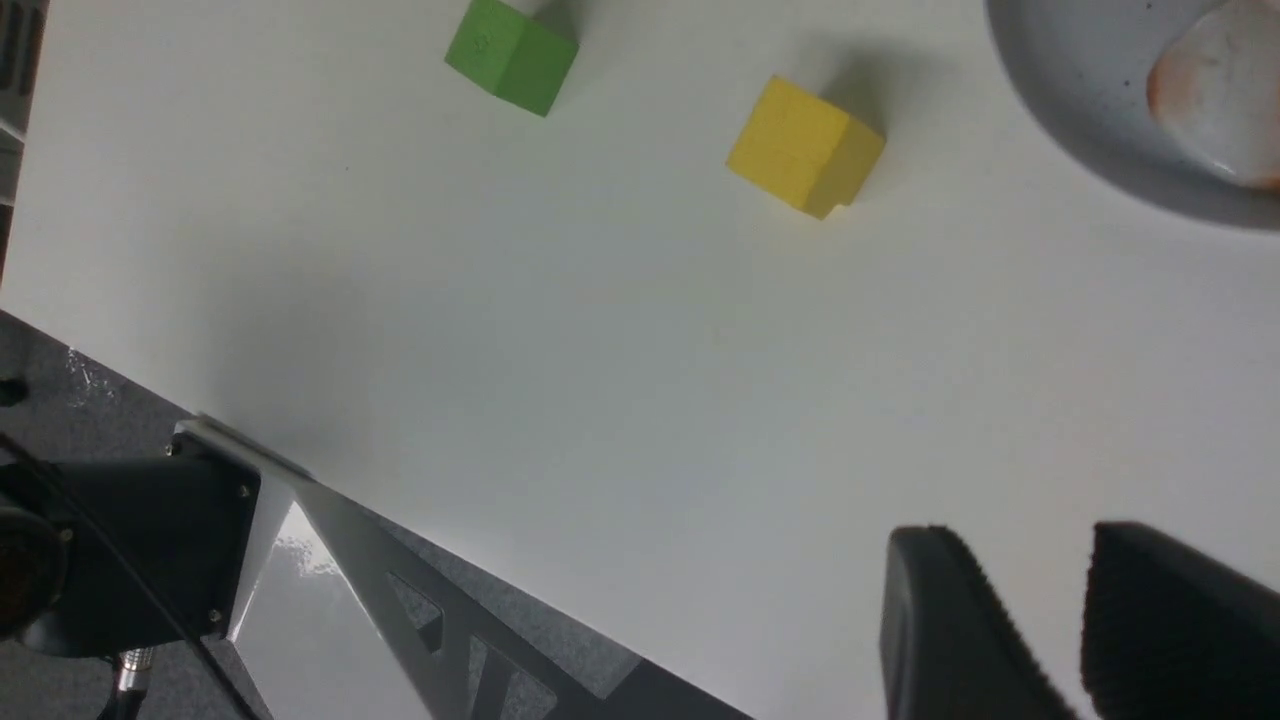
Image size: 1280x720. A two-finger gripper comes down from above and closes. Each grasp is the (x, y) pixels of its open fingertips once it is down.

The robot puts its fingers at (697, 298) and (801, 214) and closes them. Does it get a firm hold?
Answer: No

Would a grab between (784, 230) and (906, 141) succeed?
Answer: Yes

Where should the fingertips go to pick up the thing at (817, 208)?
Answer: [[809, 248], [816, 70]]

